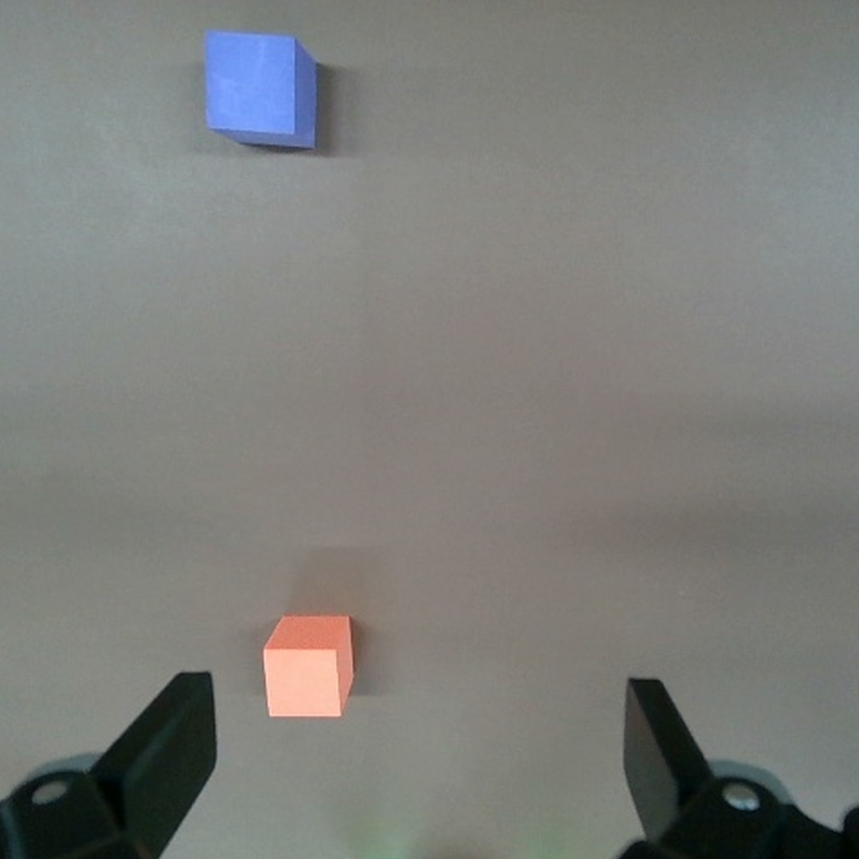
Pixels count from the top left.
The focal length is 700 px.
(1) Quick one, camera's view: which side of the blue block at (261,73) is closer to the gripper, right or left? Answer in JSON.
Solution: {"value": "right"}
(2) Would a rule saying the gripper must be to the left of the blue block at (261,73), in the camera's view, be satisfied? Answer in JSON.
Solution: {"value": "no"}
